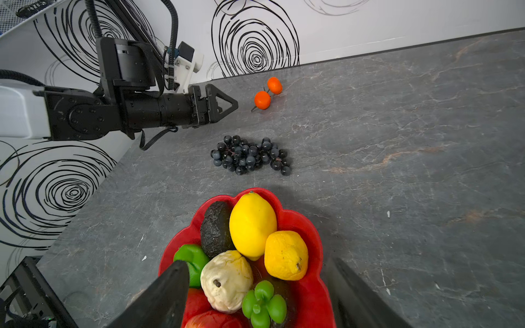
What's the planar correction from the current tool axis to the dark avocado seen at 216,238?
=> It's 0.062 m to the left and 0.124 m down.
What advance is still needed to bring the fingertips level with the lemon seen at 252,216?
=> 0.129 m more.
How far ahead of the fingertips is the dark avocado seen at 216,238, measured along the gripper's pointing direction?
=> Approximately 0.131 m.
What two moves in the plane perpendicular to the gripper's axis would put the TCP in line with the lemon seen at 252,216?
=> To center the lemon seen at 252,216 on the tool axis, the gripper moves 0.008 m to the left and 0.084 m down.
